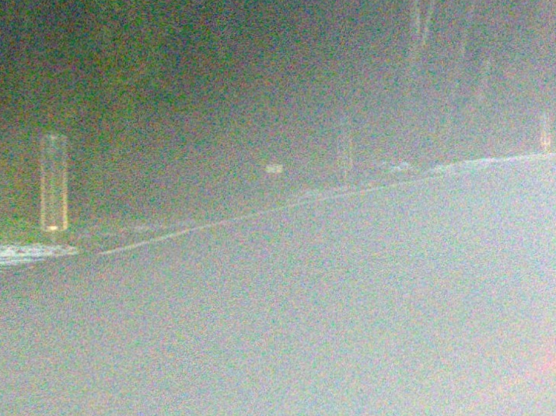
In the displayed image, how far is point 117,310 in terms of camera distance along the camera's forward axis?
20.1 metres

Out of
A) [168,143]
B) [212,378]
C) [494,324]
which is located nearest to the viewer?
[212,378]

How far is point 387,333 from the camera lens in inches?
695

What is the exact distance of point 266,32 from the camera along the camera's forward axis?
5028 cm

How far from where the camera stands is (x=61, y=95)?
105 ft

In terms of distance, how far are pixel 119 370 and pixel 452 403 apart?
2271 mm

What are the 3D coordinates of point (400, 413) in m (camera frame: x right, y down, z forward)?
(0.60, 1.01, 13.16)

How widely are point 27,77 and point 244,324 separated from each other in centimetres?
1317

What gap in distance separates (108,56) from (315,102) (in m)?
26.8

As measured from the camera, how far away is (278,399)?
13.7 meters

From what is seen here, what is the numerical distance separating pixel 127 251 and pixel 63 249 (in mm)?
683

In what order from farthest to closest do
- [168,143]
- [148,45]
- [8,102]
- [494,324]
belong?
1. [168,143]
2. [148,45]
3. [8,102]
4. [494,324]

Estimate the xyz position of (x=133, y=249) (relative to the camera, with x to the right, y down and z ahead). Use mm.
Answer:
(-1495, 426, 27787)

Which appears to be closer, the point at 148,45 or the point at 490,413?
the point at 490,413

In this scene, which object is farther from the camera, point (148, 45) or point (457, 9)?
point (457, 9)

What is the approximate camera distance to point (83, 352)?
1633 cm

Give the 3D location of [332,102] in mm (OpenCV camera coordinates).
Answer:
(1256, -2435, 61952)

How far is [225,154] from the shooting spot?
4988 cm

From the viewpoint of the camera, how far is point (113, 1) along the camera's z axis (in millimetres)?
34333

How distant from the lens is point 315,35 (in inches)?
2424

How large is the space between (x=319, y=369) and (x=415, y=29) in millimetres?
60599

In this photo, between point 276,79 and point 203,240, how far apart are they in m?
21.6

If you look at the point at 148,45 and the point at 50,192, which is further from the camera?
the point at 148,45
